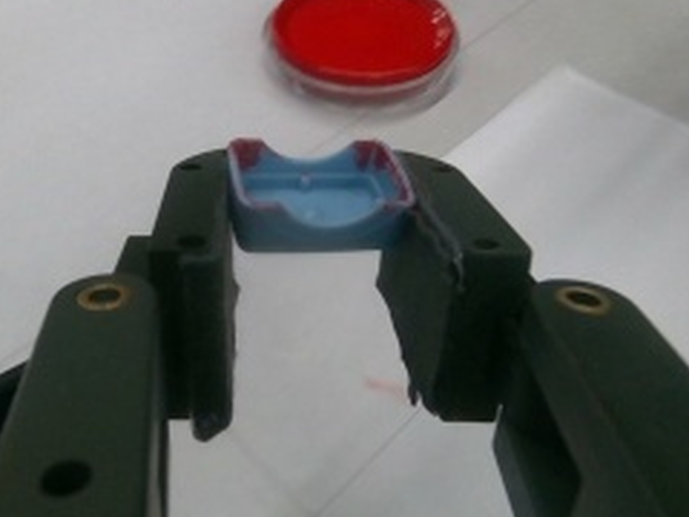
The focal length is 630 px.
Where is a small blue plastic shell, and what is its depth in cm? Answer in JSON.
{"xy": [320, 193], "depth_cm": 8.5}
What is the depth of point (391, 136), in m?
0.238
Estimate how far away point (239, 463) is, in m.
0.163
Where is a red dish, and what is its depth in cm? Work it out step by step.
Location: (360, 33)
Edges: (271, 37), (455, 37)
Span in pixels = 455 - 271 = 184 px
Actual span ≈ 7.4 cm
Distance from the camera = focal length · actual span / span in pixels = 630 · 7.4 / 184 = 25.3 cm
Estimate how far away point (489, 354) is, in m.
0.068
